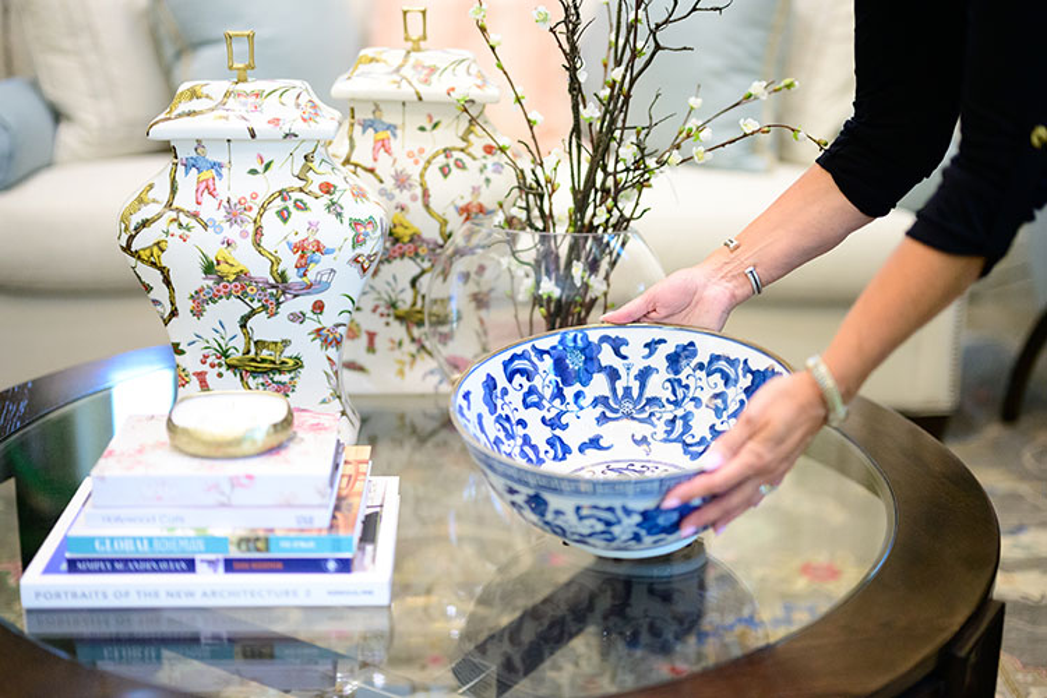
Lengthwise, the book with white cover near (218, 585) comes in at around 34 cm.
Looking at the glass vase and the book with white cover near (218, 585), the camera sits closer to the book with white cover.
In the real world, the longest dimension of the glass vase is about 27 cm.
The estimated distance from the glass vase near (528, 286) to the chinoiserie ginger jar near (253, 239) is 32 cm.
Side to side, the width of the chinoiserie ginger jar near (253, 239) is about 28 cm.
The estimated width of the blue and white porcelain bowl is 34 cm.
